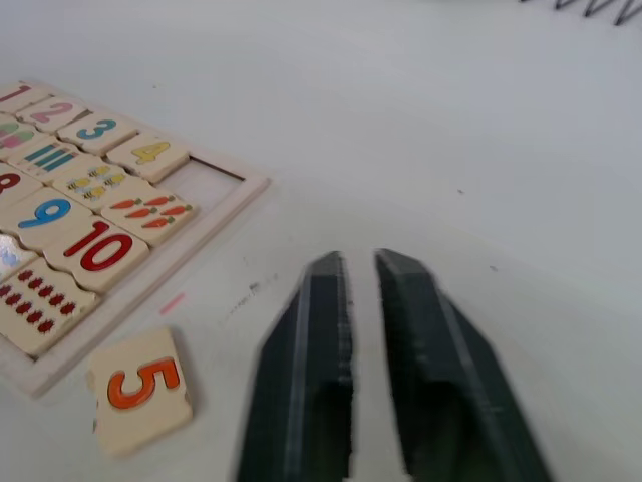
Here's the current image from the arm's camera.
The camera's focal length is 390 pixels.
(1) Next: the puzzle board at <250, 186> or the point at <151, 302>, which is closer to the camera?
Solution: the point at <151, 302>
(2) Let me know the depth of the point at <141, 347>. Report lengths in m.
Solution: 0.132 meters
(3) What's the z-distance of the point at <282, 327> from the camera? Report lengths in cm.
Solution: 7.4 centimeters
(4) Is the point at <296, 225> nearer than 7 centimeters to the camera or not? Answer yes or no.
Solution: no
